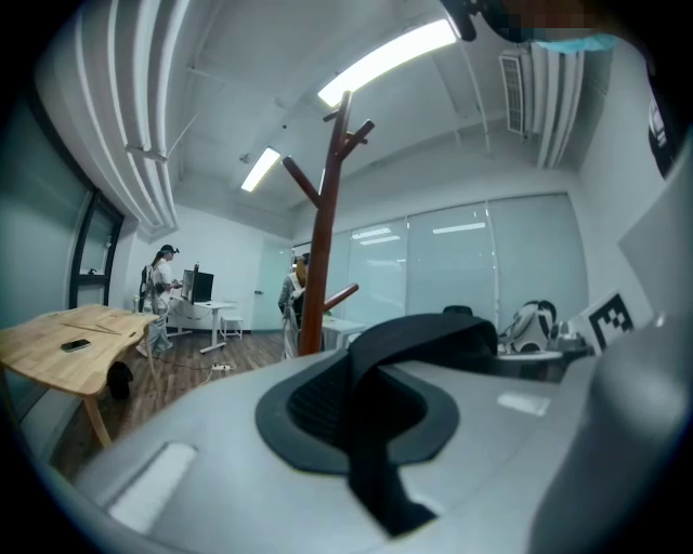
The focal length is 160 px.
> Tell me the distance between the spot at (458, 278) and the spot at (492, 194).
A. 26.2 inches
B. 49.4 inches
B
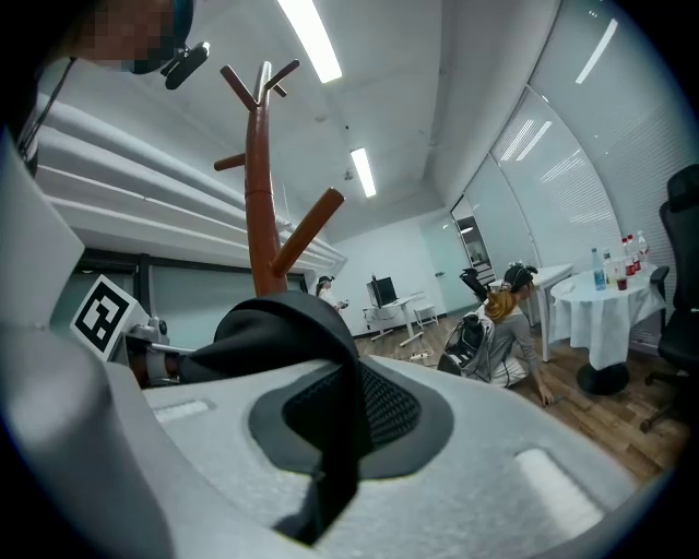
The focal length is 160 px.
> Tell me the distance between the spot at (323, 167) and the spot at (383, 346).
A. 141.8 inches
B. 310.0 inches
A
